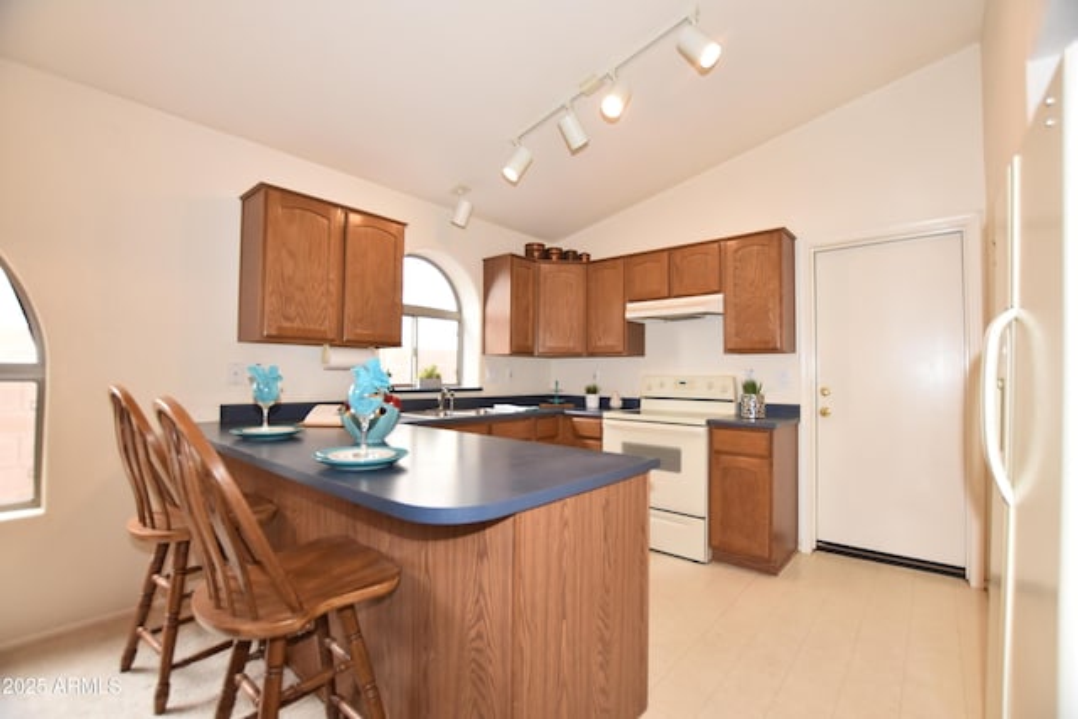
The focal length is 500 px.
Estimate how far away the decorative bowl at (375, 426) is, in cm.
168.7
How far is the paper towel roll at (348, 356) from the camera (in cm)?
315.4
